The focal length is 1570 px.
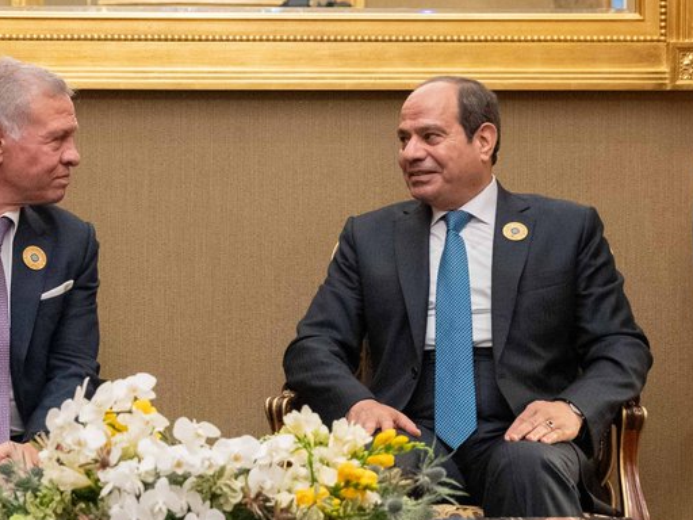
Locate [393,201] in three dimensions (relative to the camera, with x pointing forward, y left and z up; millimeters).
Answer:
(4111, -120, 153)

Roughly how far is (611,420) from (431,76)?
1120 millimetres

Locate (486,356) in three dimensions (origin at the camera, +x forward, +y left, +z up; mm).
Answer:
(3483, -305, -212)

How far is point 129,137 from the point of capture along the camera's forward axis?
4042mm

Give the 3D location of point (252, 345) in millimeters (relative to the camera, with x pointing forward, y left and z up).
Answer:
(4085, 245, -224)

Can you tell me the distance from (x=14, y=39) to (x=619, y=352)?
1.71 metres

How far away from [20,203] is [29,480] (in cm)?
120

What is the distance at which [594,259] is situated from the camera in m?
3.56

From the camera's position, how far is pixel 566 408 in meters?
3.30

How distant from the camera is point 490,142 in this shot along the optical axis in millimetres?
3590

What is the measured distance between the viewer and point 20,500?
2.25 m

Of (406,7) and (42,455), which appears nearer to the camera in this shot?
(42,455)

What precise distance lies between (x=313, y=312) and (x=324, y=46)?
798mm

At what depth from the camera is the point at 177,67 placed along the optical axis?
401 cm

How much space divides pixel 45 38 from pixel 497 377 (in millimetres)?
1472

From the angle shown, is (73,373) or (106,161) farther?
(106,161)

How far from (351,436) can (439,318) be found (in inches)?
48.0

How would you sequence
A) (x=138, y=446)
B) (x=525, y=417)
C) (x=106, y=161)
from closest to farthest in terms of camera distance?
(x=138, y=446)
(x=525, y=417)
(x=106, y=161)

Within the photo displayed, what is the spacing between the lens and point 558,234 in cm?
355

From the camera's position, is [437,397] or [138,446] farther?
[437,397]

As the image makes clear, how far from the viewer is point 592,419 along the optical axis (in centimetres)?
331

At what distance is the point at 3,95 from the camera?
326 centimetres

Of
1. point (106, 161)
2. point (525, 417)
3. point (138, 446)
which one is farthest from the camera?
point (106, 161)
